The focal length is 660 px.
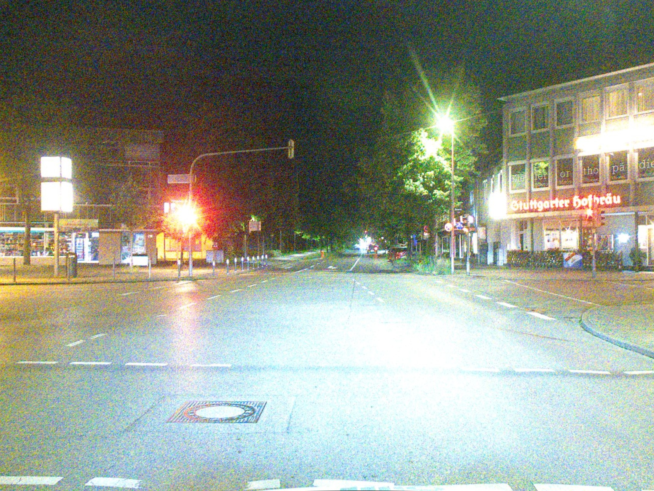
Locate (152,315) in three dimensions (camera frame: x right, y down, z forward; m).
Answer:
(-3.80, 1.44, 14.56)

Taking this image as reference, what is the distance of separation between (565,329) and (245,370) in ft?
23.2

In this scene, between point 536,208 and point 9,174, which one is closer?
point 536,208

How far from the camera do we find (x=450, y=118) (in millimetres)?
39963

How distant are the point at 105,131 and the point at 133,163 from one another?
119 inches

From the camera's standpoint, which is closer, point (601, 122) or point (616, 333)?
point (616, 333)

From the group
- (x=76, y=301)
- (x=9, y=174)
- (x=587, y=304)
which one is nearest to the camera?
(x=587, y=304)

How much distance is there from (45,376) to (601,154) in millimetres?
33562

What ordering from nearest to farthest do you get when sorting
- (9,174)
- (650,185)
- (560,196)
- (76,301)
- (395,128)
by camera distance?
(76,301)
(650,185)
(560,196)
(395,128)
(9,174)

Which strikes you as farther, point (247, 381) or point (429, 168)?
point (429, 168)

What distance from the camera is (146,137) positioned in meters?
52.9

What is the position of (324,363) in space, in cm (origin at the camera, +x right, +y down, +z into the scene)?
(-3, 148, 875)

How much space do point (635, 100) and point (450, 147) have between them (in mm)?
10649

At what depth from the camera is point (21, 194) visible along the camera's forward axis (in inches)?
1995

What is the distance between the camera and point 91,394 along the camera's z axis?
22.6 feet

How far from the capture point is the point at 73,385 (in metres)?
7.29

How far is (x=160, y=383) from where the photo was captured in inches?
291

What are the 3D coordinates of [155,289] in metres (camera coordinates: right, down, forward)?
(-6.29, 1.53, 24.61)

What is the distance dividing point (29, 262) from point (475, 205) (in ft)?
107

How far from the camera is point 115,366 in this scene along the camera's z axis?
853cm

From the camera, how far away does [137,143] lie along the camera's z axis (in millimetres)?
52923

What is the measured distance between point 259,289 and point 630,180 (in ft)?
71.7

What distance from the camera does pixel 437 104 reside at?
4120cm
